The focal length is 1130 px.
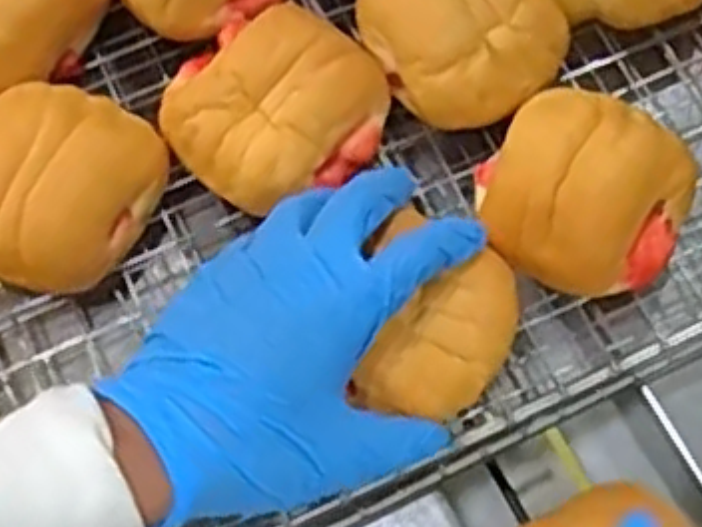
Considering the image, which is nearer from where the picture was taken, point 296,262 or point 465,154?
point 296,262

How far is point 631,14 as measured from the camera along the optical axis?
1.735 ft

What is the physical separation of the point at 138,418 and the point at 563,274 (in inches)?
7.32

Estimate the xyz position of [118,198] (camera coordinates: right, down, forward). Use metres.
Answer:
(-0.100, -0.028, 0.498)

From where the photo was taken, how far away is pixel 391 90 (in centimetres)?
51.9

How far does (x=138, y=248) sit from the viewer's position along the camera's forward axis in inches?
20.53

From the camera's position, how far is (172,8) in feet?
1.732

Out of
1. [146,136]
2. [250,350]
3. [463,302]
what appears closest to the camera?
[250,350]

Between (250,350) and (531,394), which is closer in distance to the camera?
(250,350)

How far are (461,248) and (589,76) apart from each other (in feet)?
0.476

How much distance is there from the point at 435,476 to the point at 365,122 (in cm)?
16.0

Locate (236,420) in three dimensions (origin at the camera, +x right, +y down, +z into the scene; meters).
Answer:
(-0.041, 0.056, 0.409)

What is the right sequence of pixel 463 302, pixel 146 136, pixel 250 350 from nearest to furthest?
pixel 250 350 → pixel 463 302 → pixel 146 136

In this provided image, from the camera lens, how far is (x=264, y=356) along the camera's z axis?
415 millimetres

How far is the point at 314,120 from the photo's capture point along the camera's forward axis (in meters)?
0.491

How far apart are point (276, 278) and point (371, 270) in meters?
0.036

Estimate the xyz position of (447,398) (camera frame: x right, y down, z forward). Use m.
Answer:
(0.039, 0.055, 0.459)

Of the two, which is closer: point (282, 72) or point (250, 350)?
point (250, 350)

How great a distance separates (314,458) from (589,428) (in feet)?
0.575

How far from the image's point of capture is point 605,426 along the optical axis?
0.542 meters

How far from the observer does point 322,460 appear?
0.422 meters

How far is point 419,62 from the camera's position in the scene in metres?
0.496

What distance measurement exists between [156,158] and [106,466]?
0.578 ft
